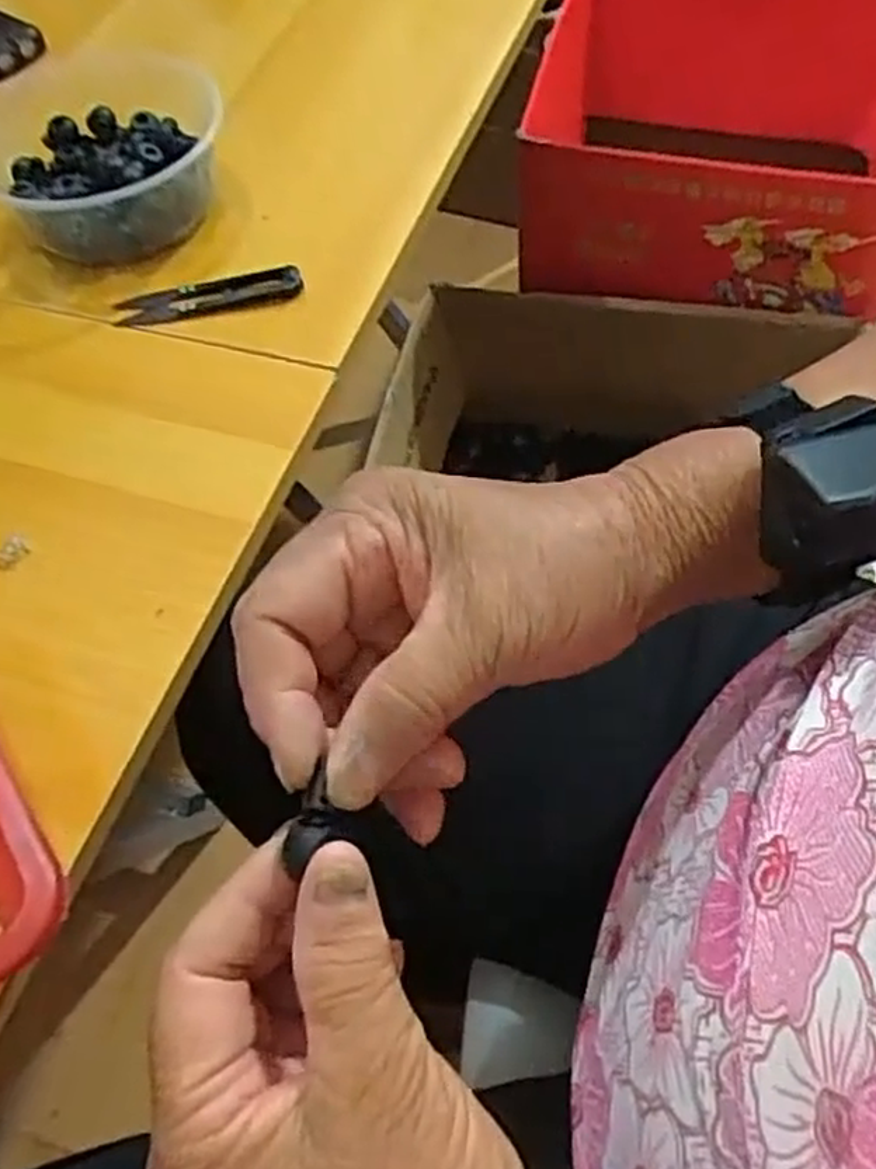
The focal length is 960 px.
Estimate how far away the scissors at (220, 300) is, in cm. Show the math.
Edges: (115, 320), (304, 282)
Real size across the view ≈ 10.5 cm
Apparent size = √((304 − 115)² + (320 − 282)²) = 193 px
Distance = focal length × real size / apparent size = 960 × 10.5 / 193 = 52.2 cm
